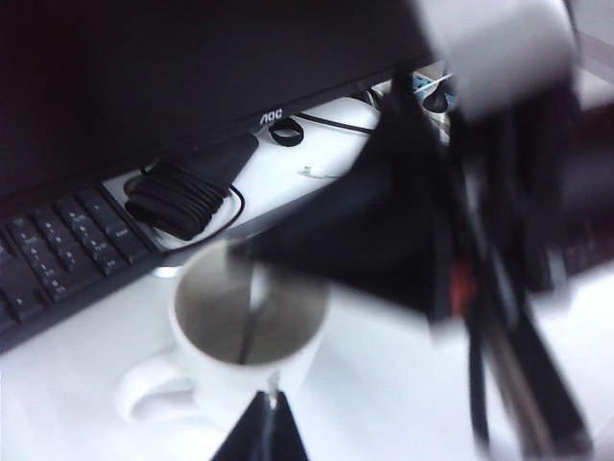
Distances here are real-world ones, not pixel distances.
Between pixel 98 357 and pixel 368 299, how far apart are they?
24.4 centimetres

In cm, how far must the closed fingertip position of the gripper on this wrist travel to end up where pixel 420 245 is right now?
7.8

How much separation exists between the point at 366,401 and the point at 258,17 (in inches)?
11.49

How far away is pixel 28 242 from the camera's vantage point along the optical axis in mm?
346

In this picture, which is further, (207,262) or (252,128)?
(252,128)

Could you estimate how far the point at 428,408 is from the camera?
0.33 metres

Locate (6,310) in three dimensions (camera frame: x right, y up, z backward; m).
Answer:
(-0.217, -0.055, -0.307)

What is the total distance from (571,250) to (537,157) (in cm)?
3.5

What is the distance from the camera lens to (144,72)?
0.940ft

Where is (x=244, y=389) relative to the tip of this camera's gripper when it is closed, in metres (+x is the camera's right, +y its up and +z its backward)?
(-0.026, -0.040, -0.120)

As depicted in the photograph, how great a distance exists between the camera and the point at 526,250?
143 millimetres

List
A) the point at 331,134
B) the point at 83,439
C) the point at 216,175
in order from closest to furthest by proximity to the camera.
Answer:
the point at 83,439 → the point at 216,175 → the point at 331,134

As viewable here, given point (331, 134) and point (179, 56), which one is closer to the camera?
point (179, 56)

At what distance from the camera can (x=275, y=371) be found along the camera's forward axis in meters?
0.20

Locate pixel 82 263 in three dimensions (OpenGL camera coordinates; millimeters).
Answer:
(-180, -25, -339)

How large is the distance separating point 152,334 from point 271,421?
278 mm

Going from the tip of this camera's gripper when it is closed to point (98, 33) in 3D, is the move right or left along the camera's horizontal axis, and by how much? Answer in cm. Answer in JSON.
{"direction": "left", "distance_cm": 11.6}

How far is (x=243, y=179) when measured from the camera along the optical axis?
464 millimetres

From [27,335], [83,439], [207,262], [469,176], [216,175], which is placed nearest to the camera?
[469,176]

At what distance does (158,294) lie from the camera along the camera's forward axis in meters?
0.36

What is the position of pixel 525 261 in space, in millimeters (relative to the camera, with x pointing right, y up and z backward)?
(69, -10, -144)

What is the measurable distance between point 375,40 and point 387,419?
1.087ft

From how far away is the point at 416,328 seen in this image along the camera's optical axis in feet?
1.23

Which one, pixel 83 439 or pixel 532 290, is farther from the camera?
pixel 83 439

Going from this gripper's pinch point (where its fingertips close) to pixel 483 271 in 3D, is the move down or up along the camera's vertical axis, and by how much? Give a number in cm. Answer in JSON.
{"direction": "up", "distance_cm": 2.6}

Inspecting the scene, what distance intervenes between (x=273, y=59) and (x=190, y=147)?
97 mm

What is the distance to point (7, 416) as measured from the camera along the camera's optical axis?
286 mm
